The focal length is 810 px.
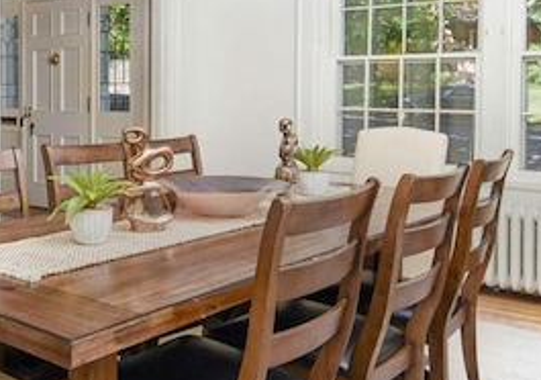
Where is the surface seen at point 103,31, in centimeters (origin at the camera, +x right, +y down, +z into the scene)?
(-133, -126, 636)

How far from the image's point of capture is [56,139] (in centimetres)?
677

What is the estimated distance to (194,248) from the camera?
2205 mm

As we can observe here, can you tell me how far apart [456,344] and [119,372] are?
7.33 ft

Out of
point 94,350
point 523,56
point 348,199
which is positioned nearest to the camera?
point 94,350

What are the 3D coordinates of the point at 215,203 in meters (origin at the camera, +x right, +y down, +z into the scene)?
(-0.18, 0.04, 2.64)

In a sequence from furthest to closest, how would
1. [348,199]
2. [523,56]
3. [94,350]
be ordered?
[523,56]
[348,199]
[94,350]

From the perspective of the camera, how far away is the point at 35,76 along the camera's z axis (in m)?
6.94

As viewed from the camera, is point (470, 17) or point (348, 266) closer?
point (348, 266)

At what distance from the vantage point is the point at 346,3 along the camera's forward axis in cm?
548

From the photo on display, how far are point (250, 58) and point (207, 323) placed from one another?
3.10 m

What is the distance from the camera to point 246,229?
251cm

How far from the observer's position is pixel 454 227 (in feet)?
8.25

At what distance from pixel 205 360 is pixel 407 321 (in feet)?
2.57

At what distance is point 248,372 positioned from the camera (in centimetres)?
169

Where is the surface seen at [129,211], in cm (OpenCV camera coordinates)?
(-43, 6, 240)

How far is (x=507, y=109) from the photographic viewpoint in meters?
4.81

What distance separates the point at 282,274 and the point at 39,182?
228 inches

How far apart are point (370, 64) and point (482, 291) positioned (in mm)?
1589

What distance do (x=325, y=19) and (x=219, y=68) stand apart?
887 millimetres

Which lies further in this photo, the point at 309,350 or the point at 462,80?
the point at 462,80

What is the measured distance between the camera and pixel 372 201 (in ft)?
6.26

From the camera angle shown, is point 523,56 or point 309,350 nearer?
point 309,350
